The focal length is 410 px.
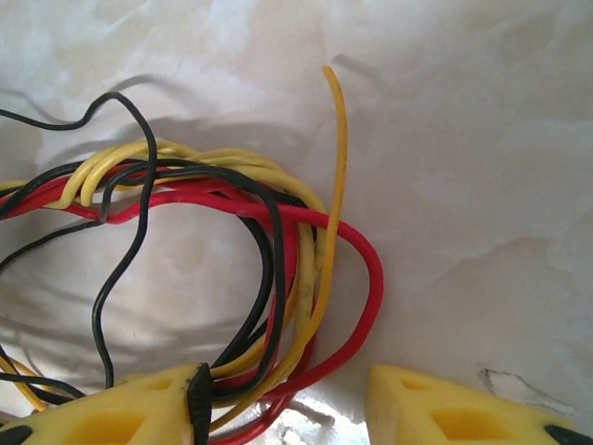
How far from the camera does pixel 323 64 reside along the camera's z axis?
0.091m

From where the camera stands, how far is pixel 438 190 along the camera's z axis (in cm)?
8.4

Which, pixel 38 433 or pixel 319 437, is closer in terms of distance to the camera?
pixel 38 433

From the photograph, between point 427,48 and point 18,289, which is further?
point 18,289

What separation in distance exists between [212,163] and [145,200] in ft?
0.062

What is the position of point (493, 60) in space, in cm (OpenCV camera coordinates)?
(3.7, -3.0, 7.8)

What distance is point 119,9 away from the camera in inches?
4.43

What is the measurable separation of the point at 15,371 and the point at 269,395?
0.102 m

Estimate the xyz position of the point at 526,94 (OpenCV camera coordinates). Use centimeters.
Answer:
(4.2, -2.3, 7.7)

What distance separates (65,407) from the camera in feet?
0.227

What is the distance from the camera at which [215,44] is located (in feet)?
0.333

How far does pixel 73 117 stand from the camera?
12.3 centimetres

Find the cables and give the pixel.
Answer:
(280, 245)

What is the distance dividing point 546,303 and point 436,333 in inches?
0.84

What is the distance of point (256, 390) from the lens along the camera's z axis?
0.094 m

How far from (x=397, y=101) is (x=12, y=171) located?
0.422 ft

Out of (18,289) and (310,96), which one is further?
(18,289)

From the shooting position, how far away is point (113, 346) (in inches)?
4.90
